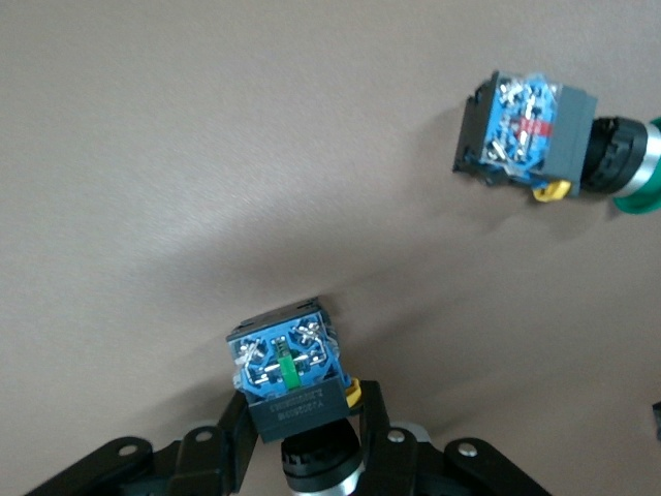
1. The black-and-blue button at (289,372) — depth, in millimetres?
132mm
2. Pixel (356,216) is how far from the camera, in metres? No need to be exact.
0.16m
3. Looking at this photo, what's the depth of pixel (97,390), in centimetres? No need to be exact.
16cm
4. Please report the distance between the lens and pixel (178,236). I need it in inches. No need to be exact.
6in
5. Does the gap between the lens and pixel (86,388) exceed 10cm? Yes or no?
Yes
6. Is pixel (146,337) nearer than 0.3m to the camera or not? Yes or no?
Yes
